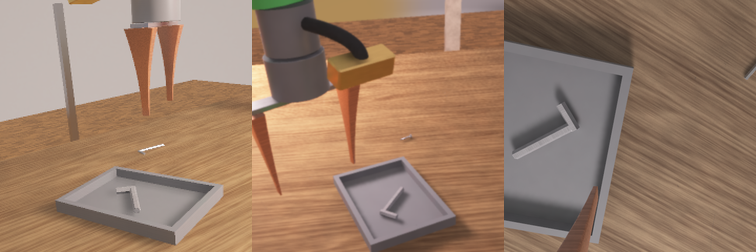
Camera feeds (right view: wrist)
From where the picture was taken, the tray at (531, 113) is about 25.7 centimetres away.
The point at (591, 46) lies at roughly 24.3 centimetres from the camera.
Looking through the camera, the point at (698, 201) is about 28.0 centimetres away.
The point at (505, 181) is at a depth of 27.6 centimetres.
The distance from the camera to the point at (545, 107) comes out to 25.5 centimetres.
